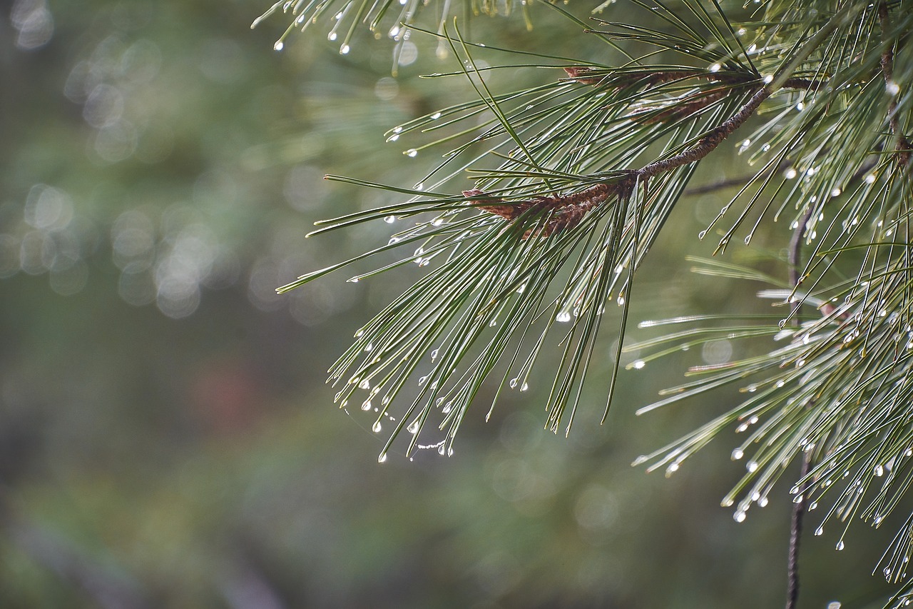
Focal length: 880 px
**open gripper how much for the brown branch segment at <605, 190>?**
0.6 cm

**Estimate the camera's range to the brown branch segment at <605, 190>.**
30.0 cm

